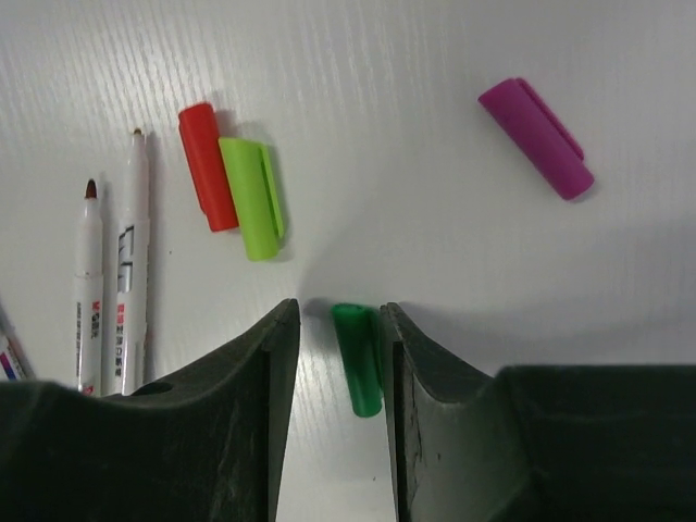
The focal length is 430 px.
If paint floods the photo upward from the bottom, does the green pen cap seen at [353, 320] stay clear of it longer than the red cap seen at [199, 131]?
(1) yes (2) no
2
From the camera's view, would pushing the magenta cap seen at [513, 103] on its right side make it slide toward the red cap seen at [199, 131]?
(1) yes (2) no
1
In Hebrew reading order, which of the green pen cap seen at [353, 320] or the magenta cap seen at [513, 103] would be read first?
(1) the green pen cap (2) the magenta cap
2
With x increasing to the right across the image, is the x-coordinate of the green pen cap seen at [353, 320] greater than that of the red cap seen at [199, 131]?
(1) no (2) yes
2
